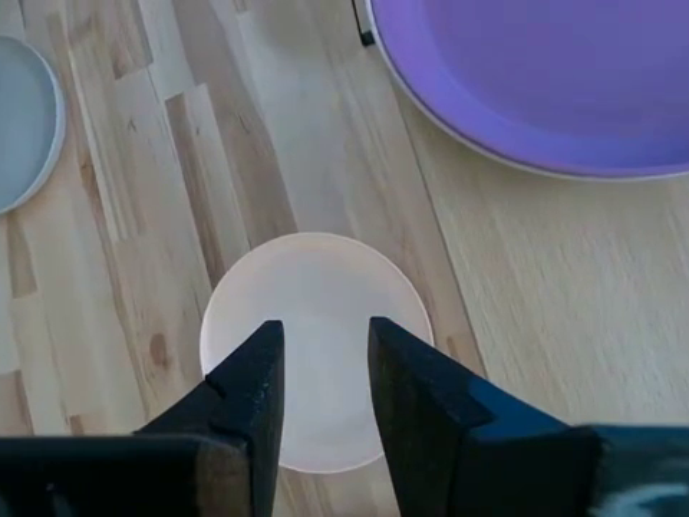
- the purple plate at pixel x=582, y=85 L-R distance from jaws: 121 mm right
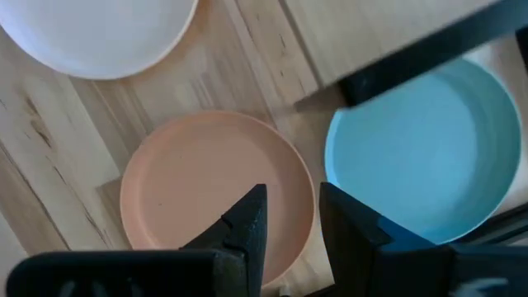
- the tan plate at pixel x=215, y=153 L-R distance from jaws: 65 mm left
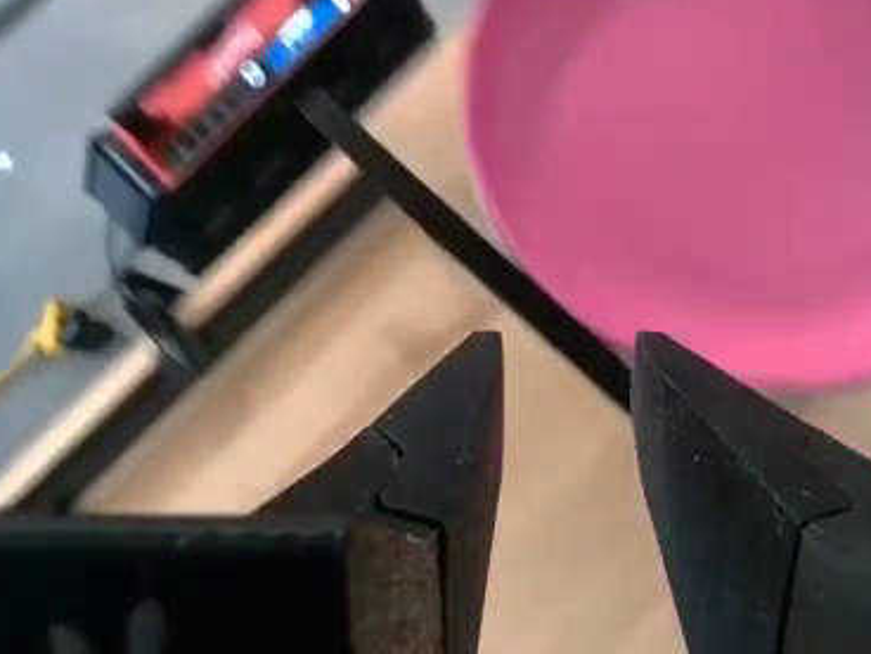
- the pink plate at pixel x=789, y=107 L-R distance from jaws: 85 mm right
